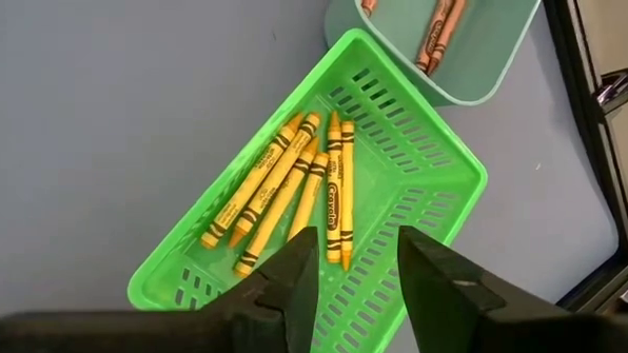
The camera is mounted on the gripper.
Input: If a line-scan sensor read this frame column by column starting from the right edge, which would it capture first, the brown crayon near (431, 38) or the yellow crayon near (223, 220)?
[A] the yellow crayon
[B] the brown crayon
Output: B
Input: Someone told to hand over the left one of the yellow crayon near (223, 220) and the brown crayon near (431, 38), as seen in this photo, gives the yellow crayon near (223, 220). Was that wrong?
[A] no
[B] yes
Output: A
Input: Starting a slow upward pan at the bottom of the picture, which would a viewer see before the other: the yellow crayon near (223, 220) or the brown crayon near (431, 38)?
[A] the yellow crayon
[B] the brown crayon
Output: A
